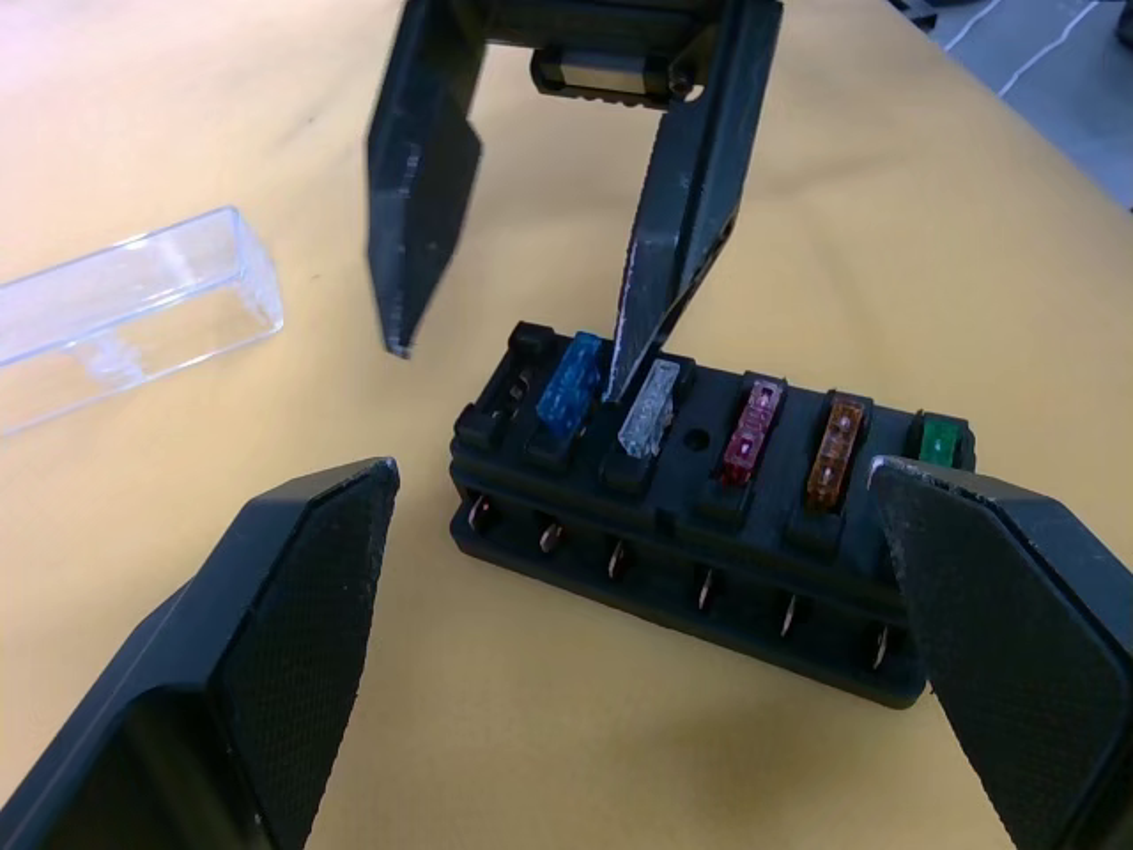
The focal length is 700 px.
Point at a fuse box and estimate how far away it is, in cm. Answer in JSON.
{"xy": [701, 505], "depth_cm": 11.9}
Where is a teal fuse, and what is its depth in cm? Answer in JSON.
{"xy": [563, 402], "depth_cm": 13.0}
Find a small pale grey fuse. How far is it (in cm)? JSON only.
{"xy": [650, 415], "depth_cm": 12.7}
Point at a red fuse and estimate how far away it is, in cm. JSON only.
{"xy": [762, 406], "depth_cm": 12.6}
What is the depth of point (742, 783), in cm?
11.6
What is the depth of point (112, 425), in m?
0.184
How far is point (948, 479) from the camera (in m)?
0.086
